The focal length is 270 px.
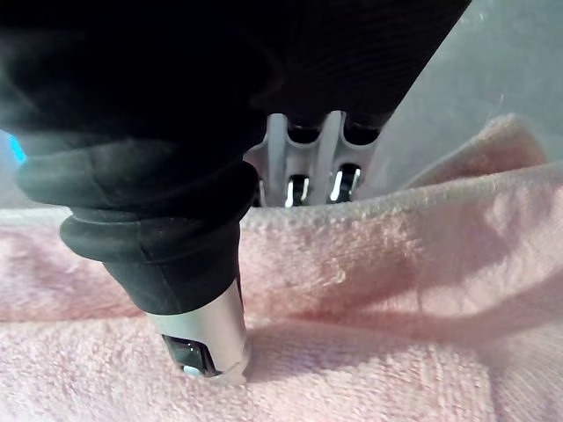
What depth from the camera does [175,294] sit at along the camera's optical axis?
0.205 ft

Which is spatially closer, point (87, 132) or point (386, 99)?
point (87, 132)

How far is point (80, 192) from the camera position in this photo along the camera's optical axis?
0.051 meters

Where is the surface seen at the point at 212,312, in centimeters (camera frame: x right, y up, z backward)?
(-1.6, -2.4, -6.9)

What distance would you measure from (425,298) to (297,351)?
6.2 centimetres

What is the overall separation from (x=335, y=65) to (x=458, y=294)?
11.6cm

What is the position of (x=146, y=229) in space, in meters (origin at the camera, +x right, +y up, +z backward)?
(-0.028, -0.002, -0.058)

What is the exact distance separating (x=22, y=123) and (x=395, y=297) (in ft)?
0.421

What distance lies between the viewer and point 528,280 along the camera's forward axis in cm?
12.9

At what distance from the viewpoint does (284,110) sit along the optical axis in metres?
0.083

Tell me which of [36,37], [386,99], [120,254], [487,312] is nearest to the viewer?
[36,37]

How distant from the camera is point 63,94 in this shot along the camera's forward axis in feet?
0.128

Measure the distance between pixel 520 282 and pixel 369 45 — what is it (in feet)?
0.450

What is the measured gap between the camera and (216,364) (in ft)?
0.263

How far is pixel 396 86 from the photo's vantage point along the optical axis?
0.078 m

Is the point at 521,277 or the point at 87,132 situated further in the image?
the point at 521,277

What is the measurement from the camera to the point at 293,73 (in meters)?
0.067

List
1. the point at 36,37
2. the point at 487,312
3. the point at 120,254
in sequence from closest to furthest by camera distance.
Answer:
the point at 36,37
the point at 120,254
the point at 487,312

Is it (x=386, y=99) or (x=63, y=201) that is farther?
(x=386, y=99)

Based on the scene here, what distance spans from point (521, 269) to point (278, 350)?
12.4cm

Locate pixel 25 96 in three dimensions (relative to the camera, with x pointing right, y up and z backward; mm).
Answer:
(-36, 18, -38)

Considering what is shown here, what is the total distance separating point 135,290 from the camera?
0.205 ft
